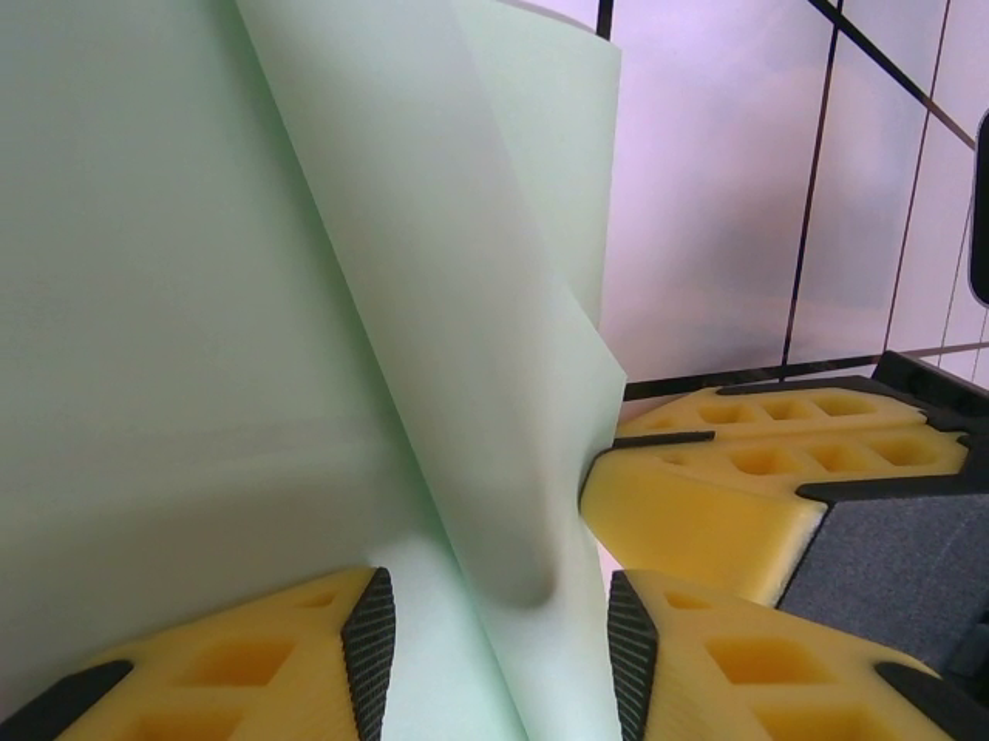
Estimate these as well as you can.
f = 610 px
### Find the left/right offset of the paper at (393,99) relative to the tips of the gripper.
Around 14 mm to the left.

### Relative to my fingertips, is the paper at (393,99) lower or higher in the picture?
In the picture, the paper at (393,99) appears higher than the fingertips.

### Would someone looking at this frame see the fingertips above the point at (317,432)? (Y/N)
N.

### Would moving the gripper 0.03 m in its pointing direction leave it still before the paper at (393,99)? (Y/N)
N

